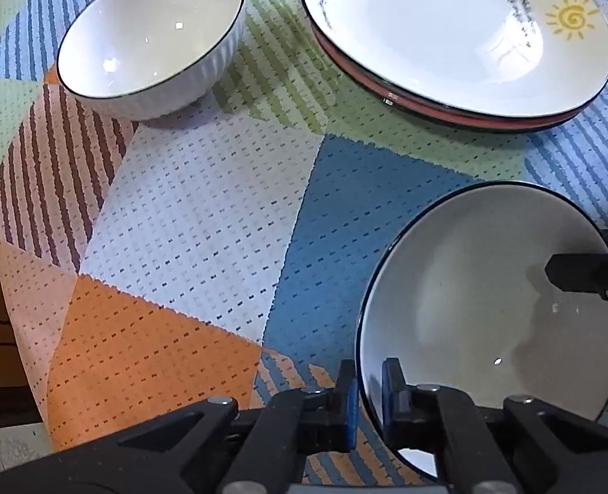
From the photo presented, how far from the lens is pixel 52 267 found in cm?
23.7

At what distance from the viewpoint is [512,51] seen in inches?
9.04

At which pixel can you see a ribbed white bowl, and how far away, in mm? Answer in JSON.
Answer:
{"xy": [150, 39], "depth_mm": 251}

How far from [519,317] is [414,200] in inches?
3.46

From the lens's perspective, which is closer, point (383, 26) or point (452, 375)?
point (452, 375)

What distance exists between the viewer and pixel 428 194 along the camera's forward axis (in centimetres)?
23.1

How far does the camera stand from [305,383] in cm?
20.6

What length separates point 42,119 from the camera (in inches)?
10.78

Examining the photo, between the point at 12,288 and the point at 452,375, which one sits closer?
the point at 452,375

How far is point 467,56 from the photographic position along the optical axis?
232mm

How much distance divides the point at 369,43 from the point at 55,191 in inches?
8.73

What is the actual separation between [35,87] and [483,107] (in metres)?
0.338

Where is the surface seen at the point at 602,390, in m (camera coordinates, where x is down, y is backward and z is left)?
(0.061, -0.140, -0.124)

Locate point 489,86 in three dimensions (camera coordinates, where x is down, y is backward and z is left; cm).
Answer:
(-9.8, -22.4, -10.7)

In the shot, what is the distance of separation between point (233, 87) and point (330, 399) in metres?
0.219

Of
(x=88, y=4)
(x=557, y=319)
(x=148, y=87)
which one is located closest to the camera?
(x=557, y=319)

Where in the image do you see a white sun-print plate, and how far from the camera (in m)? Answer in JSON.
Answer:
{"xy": [453, 16], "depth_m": 0.242}

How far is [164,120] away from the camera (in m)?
0.260

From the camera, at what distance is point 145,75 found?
9.95 inches
